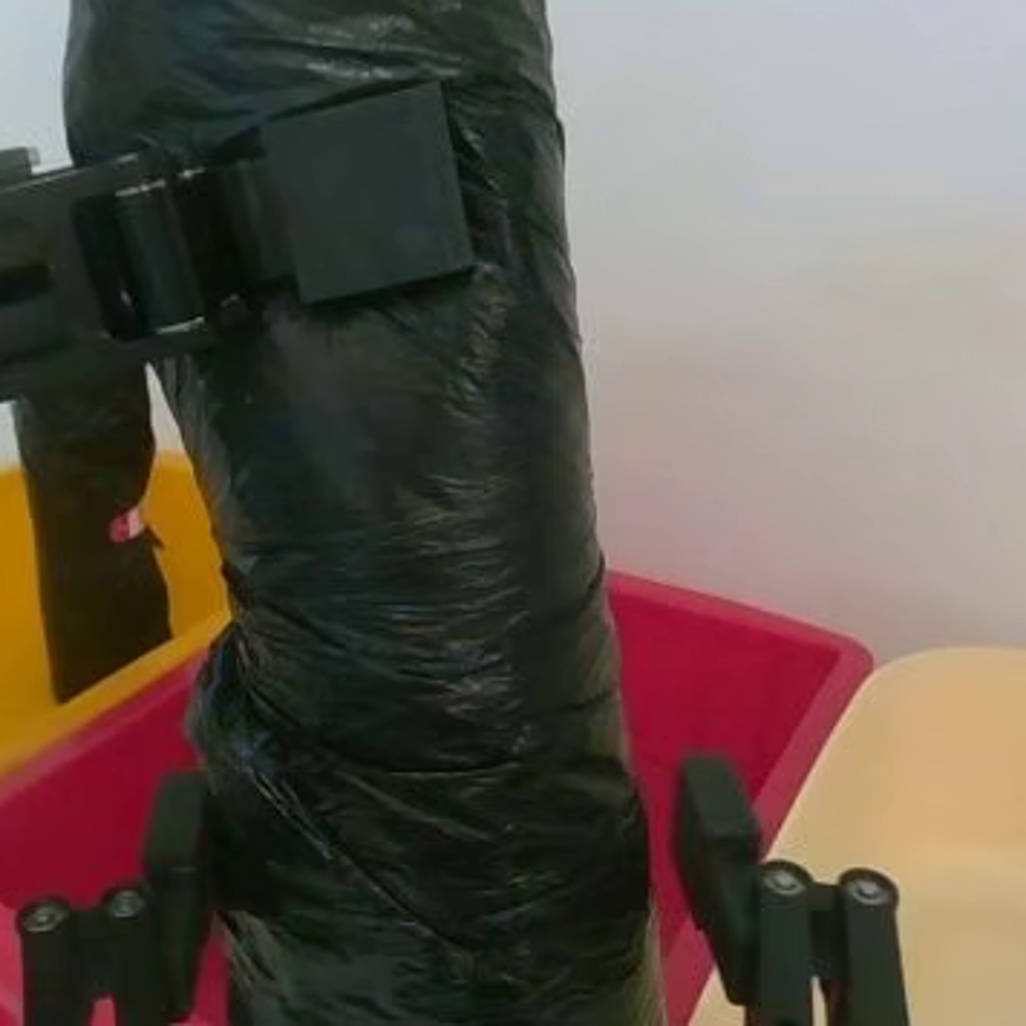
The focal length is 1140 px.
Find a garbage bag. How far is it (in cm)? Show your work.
Pixel: (87, 439)
Endpoints: (37, 544), (145, 529)
Apparent size = sqrt((145 - 37)**2 + (544 - 529)**2) = 109 px
Physical size ~ 4.0 cm
Depth = focal length * physical size / apparent size = 1140 * 4.0 / 109 = 41.8 cm
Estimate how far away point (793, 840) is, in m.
0.276
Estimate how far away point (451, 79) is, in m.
0.111
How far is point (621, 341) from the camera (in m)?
0.449
